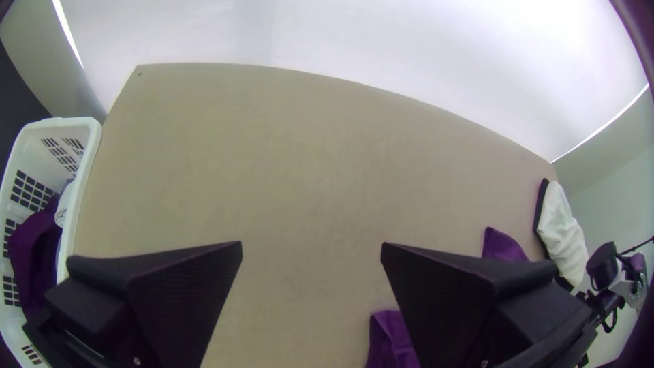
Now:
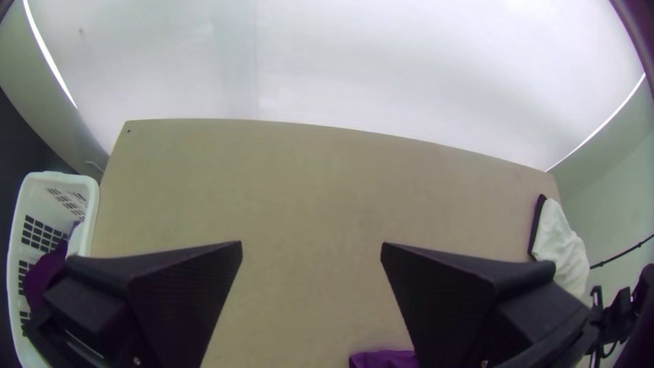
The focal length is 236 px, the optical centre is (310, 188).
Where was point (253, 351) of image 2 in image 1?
[263, 307]
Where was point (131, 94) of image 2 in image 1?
[143, 45]
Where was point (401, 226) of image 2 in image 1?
[420, 181]
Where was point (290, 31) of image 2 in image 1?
out of view
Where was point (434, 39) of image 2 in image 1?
[452, 14]
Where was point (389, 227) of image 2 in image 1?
[409, 179]
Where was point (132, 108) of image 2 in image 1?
[141, 60]
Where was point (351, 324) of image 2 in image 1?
[372, 278]
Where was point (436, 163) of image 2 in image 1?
[450, 129]
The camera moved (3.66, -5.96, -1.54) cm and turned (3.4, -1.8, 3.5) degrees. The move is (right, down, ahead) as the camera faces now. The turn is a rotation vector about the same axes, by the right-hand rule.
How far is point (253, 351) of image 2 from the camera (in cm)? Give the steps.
Match in image 1: (263, 307)
Lens distortion: too large to triangulate
Depth ≈ 23.6 cm
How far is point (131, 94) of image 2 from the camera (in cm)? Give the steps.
Match in image 1: (143, 45)
Lens distortion: too large to triangulate
Depth ≈ 41.7 cm
